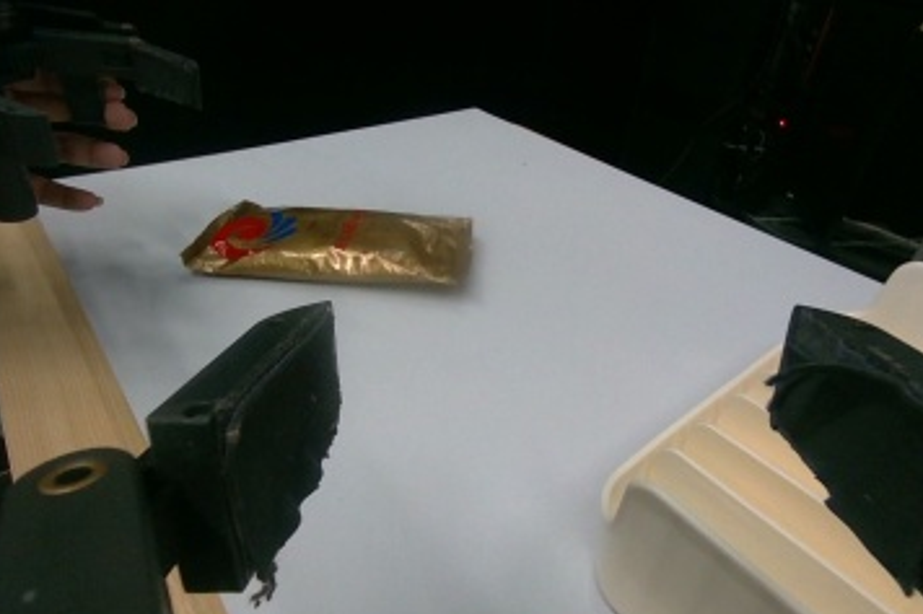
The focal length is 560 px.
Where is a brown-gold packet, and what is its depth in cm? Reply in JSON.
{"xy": [283, 242], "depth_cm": 39.5}
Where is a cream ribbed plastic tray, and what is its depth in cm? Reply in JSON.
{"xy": [732, 547], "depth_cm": 15.3}
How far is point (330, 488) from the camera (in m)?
0.264
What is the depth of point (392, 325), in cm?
36.7
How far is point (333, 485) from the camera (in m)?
0.265
